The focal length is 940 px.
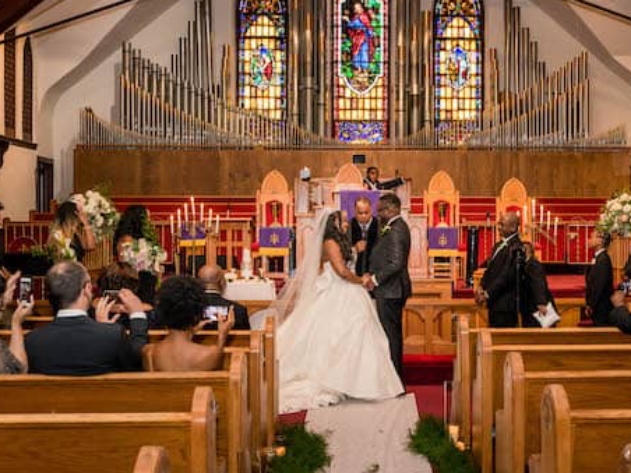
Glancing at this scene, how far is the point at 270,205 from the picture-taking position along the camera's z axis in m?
13.0

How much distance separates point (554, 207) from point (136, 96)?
7124 millimetres

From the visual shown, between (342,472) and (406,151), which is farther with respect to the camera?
(406,151)

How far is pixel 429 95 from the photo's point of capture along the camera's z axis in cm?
1629

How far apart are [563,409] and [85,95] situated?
1426 centimetres

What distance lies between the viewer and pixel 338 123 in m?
16.8

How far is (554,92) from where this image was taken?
1567cm

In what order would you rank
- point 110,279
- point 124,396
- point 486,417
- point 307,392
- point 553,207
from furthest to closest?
point 553,207, point 307,392, point 110,279, point 486,417, point 124,396

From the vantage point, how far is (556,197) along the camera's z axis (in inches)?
603

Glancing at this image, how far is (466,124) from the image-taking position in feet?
52.4

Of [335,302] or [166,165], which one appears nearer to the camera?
[335,302]

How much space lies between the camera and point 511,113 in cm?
1580

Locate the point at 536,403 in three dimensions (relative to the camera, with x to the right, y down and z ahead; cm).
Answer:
(86, 65, 364)

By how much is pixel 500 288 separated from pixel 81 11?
9.33 metres

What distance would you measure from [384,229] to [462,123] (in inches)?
378

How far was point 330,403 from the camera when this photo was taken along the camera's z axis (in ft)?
21.2

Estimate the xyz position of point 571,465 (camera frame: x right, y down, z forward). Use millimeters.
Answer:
(774, 693, 2811)

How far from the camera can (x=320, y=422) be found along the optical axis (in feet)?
19.6

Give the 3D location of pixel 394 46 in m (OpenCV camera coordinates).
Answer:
(1.40, -3.36, 16.64)

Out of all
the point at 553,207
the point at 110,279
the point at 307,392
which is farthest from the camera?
the point at 553,207

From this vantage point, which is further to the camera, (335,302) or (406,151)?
(406,151)

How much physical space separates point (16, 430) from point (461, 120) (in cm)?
1418

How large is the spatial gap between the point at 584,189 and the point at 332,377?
32.6 ft
